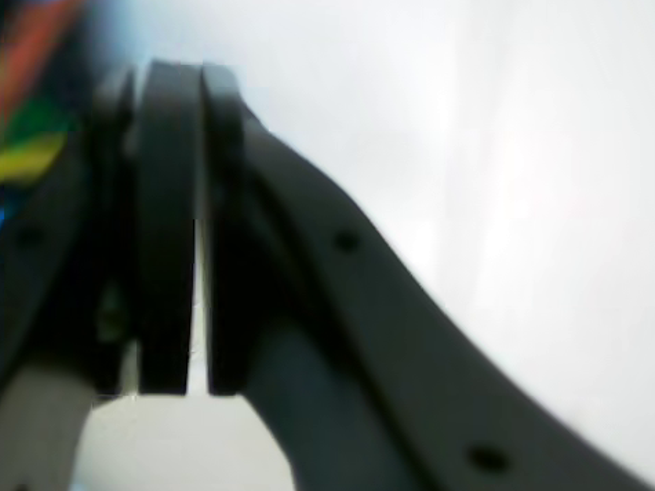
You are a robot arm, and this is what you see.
pixel (499, 106) range from camera: 18 centimetres
front-most of pixel (338, 425), pixel (472, 299): pixel (338, 425)
pixel (424, 65) depth: 17 centimetres
pixel (561, 391) depth: 20 centimetres
pixel (202, 407) distance from lens: 19 centimetres
pixel (384, 75) distance from lens: 17 centimetres
